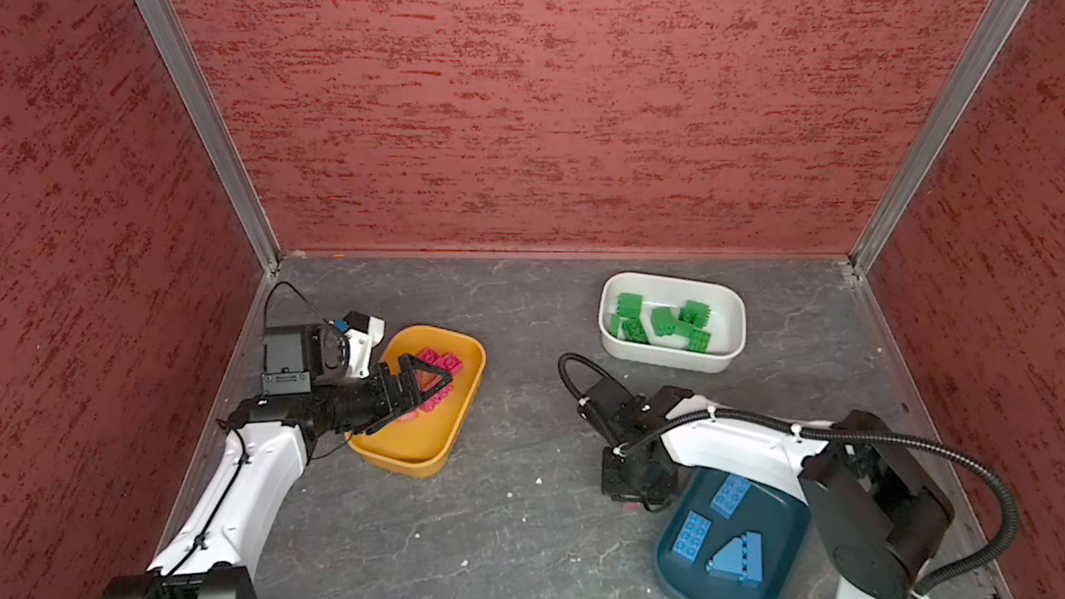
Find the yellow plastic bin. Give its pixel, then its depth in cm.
(435, 435), 100.2 cm
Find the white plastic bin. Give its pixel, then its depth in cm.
(727, 326), 113.2 cm
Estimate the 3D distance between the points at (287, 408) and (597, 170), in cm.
71.1
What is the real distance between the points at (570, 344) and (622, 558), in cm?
38.3
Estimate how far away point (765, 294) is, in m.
1.195
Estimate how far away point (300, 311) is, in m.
1.152
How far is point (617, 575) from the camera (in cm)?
85.2
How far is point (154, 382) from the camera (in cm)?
90.5
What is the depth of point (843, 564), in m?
0.524
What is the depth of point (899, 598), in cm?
49.4
